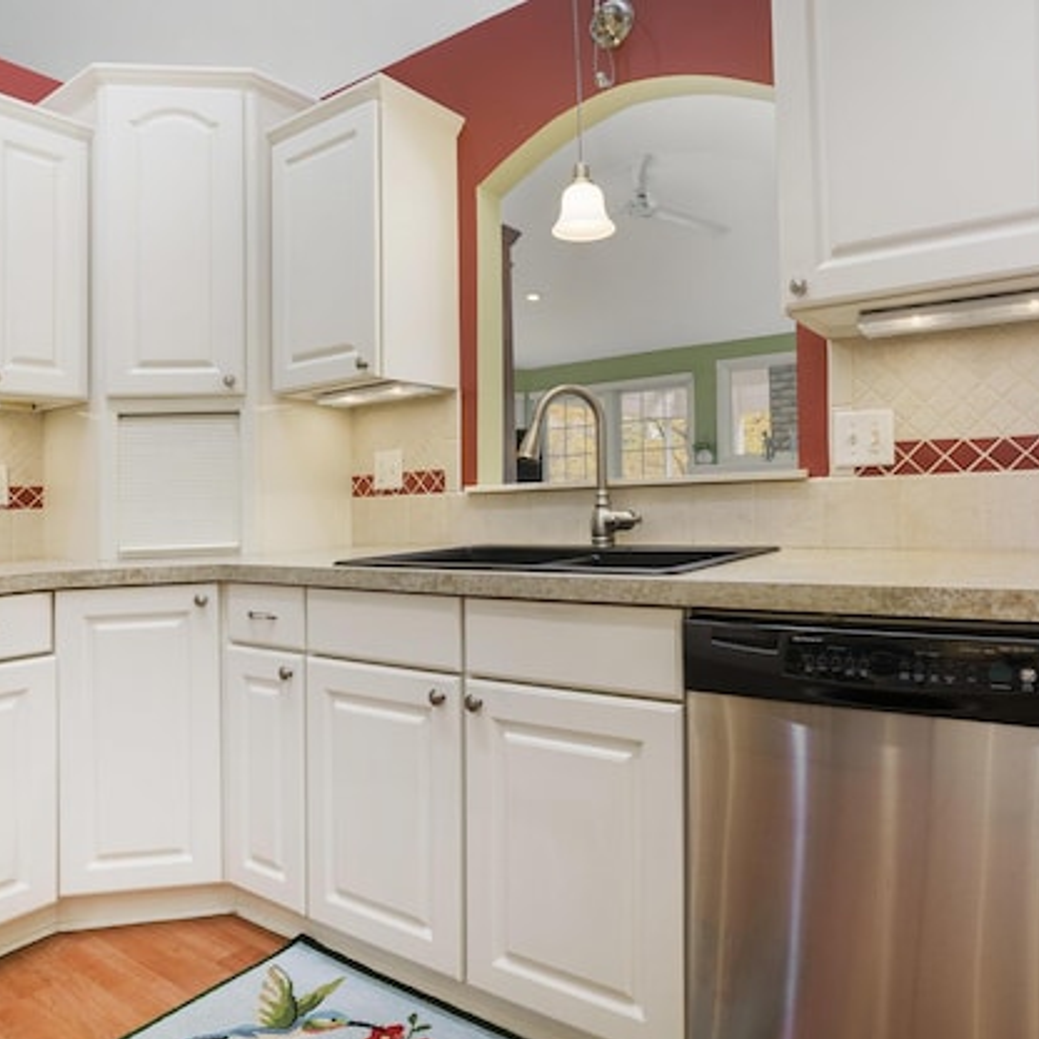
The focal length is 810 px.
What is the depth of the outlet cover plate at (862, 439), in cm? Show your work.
Endpoints: (829, 438), (895, 439)
Physical size: about 14.7 cm
Size in the image = sqrt((895 - 829)^2 + (439 - 438)^2) = 66 px
Distance from the camera = focal length * physical size / size in the image = 810 * 14.7 / 66 = 180.4 cm
